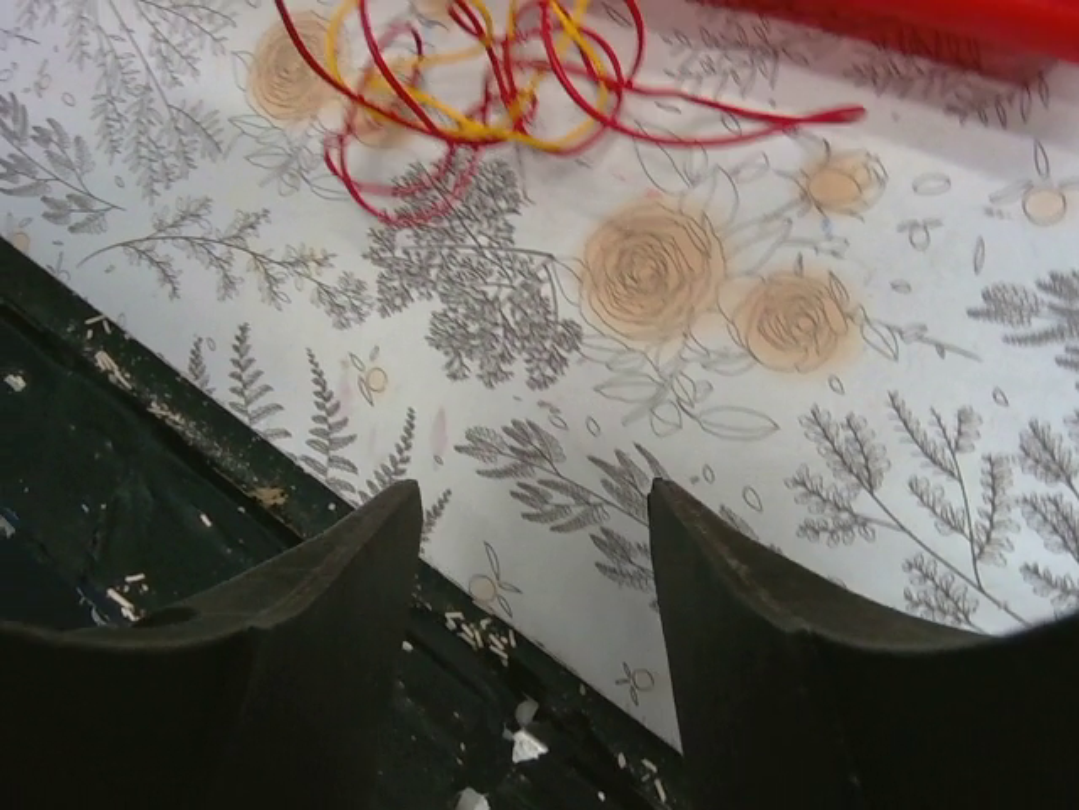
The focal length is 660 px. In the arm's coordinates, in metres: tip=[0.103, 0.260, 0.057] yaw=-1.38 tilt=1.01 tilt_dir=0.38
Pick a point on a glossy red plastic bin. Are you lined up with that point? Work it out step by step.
Glossy red plastic bin: at (1002, 37)
Where the gripper would land if lowered straight down: (580, 495)
Error right in the image: about 0.104 m
Error up in the image: about 0.100 m
Image right, in the arm's axes = (cos(yaw), sin(yaw)) = (cos(-1.38), sin(-1.38)) = (0.190, -0.982)
Image up, in the arm's axes = (-sin(yaw), cos(yaw)) = (0.982, 0.190)
Move = error right * image right + error up * image up = 0.104 * (0.190, -0.982) + 0.100 * (0.982, 0.190) = (0.118, -0.083) m
New position = tip + move = (0.103, 0.260) + (0.118, -0.083) = (0.221, 0.177) m
Distance to move = sqrt(0.118^2 + (-0.083)^2) = 0.144 m
Lined up (within 0.02 m)? 0.144 >= 0.02, so no
